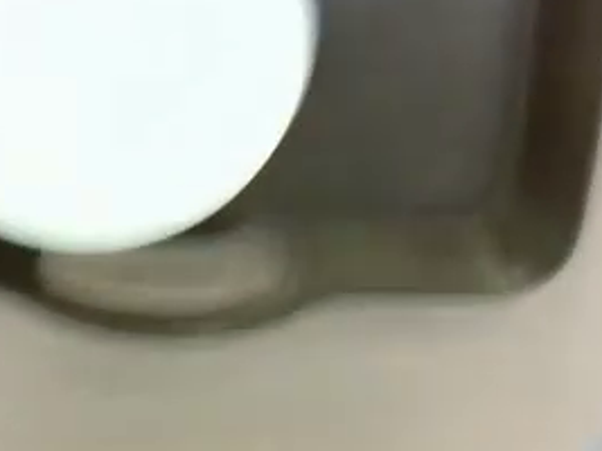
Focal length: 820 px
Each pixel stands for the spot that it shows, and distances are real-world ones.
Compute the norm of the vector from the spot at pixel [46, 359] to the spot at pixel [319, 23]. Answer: 16.3cm
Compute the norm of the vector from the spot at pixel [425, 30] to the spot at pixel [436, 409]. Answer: 16.0cm
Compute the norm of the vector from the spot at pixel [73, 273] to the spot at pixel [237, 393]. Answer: 9.0cm
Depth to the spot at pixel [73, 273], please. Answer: 27.2cm
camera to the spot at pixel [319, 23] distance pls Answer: 26.6cm
